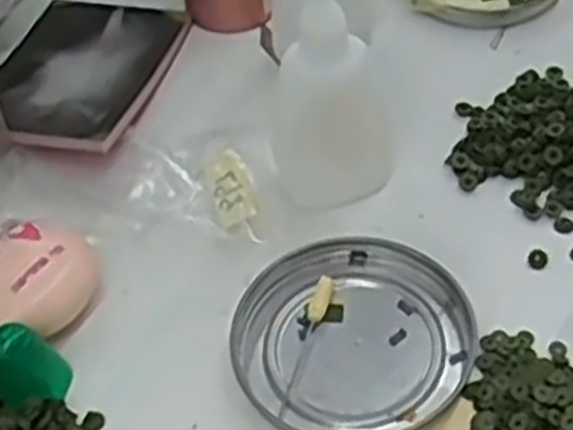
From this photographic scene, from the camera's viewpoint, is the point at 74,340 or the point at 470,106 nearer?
the point at 74,340

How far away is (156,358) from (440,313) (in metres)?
0.097

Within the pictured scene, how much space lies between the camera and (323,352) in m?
0.320

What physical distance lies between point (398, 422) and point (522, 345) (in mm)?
50

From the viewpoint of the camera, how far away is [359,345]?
32.1cm

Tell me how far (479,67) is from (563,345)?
0.145 meters

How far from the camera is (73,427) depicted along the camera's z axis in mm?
307

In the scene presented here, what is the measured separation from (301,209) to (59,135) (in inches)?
3.90

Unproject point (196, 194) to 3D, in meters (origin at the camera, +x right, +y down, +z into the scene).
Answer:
(-0.033, -0.008, 0.360)

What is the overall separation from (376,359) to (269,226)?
6.5cm

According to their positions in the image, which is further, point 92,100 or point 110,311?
point 92,100

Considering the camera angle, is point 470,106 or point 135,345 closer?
point 135,345

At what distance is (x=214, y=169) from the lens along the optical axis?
1.210 feet

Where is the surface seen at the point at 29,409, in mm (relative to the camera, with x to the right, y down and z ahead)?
(-81, 62, 308)

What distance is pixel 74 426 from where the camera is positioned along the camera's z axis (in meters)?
0.307

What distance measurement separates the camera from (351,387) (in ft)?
1.017

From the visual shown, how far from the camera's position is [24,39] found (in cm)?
43.9

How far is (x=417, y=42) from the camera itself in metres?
0.422

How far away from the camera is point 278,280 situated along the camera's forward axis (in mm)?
337

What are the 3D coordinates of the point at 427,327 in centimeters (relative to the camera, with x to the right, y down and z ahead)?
(4.8, 3.8, 32.2)

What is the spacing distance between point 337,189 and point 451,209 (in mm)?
44
